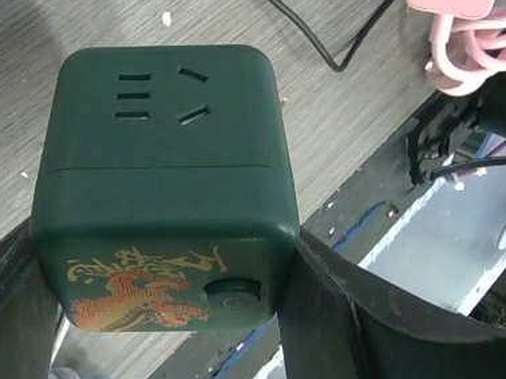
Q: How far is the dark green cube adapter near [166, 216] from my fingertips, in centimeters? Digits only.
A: 4.8
